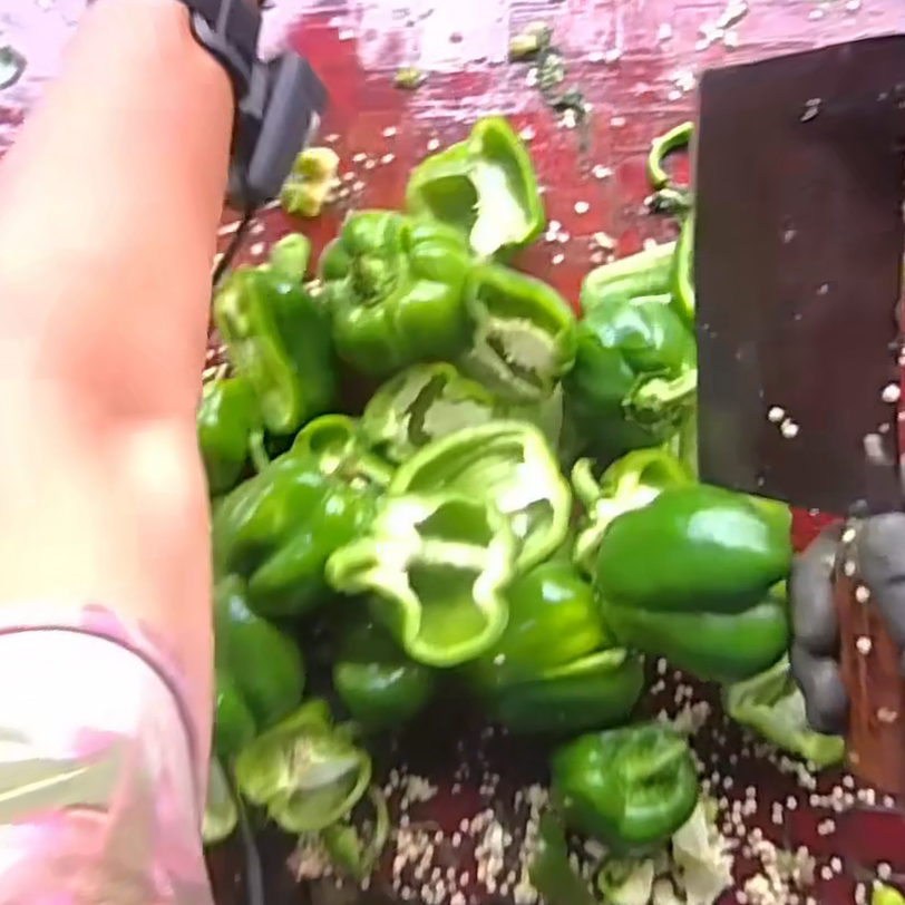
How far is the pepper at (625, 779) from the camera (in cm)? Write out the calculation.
Endpoints: (552, 785), (699, 785)
Actual size: about 7.0 cm
Apparent size = 699 - 552 = 147 px
Focal length: about 740 px
Depth = focal length * actual size / apparent size = 740 * 7.0 / 147 = 35.2 cm
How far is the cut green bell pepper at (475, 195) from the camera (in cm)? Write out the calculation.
Endpoints: (407, 210), (515, 131)
Actual size: about 7.1 cm
Apparent size = sqrt((515 - 407)^2 + (210 - 131)^2) = 134 px
Depth = focal length * actual size / apparent size = 740 * 7.1 / 134 = 39.2 cm
